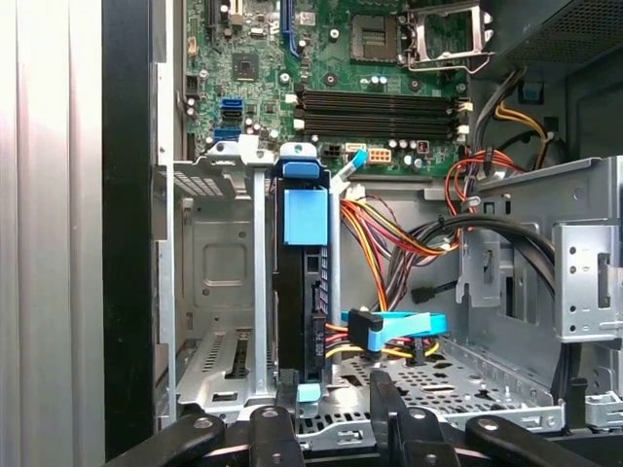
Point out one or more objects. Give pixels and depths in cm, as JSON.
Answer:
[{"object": "disk", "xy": [304, 292], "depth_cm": 18.8}]

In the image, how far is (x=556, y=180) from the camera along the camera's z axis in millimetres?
242

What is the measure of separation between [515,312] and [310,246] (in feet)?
0.600

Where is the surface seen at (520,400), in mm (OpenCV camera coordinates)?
(121, 94, 221)

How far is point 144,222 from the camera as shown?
0.517 ft

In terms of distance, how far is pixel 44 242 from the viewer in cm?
31.5

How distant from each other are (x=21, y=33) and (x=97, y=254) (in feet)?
0.626

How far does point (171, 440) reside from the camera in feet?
0.306

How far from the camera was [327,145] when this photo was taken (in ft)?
1.038

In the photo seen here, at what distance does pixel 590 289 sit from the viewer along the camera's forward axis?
0.650 ft

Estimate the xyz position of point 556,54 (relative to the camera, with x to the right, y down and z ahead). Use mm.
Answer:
(200, -151, 312)

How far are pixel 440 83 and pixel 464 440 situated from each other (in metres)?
0.315

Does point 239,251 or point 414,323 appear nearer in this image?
point 414,323

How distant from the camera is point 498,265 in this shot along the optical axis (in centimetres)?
30.3

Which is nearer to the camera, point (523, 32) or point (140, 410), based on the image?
point (140, 410)

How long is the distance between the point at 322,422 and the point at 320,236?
0.297 ft

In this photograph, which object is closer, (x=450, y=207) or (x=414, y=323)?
(x=414, y=323)

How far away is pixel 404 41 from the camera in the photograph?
0.336 meters
